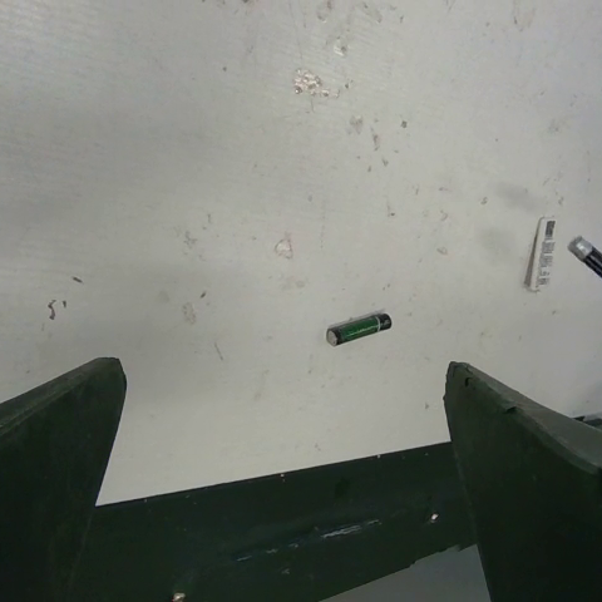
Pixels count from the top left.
- Answer false or true: in the wrist camera view, the gripper is to the right of the green battery at (376, 322).
= false
- Moving the dark battery at (583, 250) only sideways to close the gap with the green battery at (376, 322), does it go left or right?
= left
- Were the photo reflected across its vertical midline, where would the dark battery at (583, 250) end up, left or right?
= left
